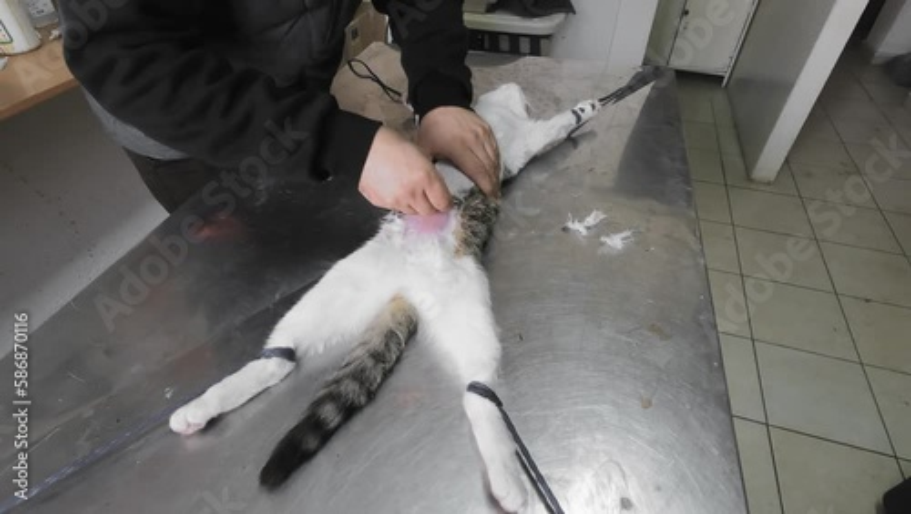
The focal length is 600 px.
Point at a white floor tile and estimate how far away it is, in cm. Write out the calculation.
Pixel: (820, 398)
Edges: (757, 354), (890, 445)
Apparent size = √((890 − 757)² + (445 − 354)²) = 161 px
True size ≈ 40.0 cm
Depth = focal length × true size ÷ apparent size = 600 × 40.0 ÷ 161 = 149.1 cm
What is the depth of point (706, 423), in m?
0.723
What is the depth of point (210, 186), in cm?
99.6
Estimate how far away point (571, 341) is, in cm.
80.0
